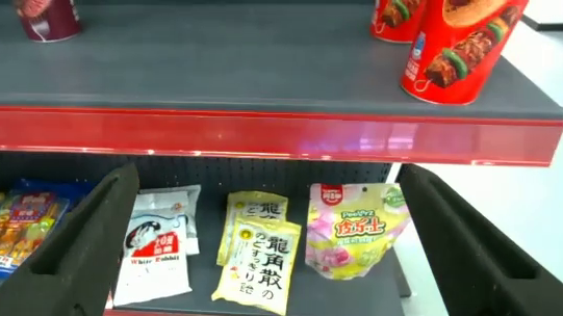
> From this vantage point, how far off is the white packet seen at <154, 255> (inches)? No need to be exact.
about 25 inches
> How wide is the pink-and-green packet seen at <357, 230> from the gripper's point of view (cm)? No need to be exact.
about 16 centimetres
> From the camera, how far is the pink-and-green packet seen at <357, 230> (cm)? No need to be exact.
about 57 centimetres
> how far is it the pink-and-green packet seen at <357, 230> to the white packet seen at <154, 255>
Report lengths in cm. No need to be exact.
about 37 centimetres
